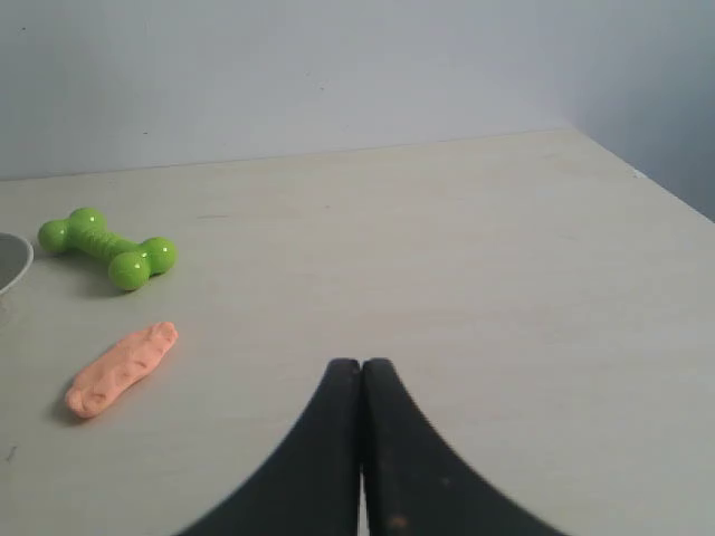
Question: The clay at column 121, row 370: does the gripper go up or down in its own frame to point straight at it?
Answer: The gripper should go down.

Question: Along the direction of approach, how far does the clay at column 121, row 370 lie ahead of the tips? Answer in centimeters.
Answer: I'd say 21.5 centimeters.

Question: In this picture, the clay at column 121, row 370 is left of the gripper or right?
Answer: For the clay at column 121, row 370, it's left.

